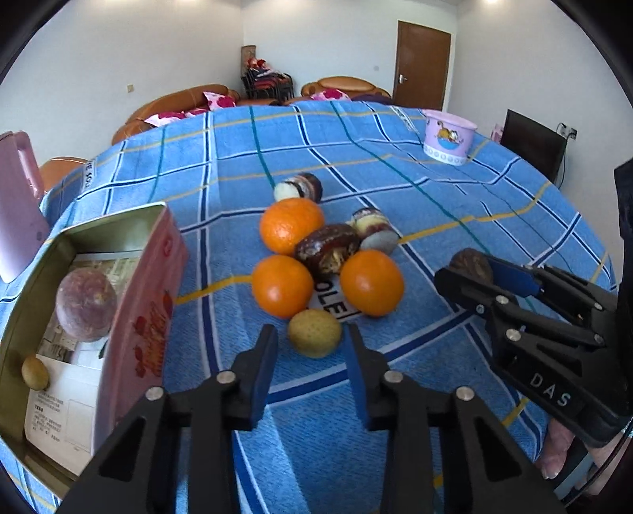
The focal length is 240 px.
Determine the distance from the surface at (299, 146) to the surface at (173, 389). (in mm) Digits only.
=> 349
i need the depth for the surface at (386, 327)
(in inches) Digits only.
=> 5.4
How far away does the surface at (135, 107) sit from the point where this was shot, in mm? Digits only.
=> 1585
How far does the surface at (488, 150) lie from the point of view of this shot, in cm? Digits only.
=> 32.8
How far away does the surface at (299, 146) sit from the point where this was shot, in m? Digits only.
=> 0.336
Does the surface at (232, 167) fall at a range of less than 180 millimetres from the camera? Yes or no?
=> No.
